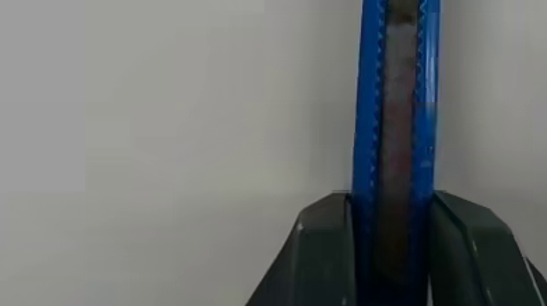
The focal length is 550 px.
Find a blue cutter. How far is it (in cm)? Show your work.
Position in the image: (398, 113)
Edge pixels: (357, 105), (435, 109)
Span in pixels = sqrt((435 - 357)^2 + (109 - 105)^2) = 78 px
Real span: about 1.3 cm
Distance = focal length * real span / span in pixels = 550 * 1.3 / 78 = 9.2 cm
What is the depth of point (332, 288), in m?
0.066
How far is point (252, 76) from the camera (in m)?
0.115
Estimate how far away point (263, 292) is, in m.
0.069
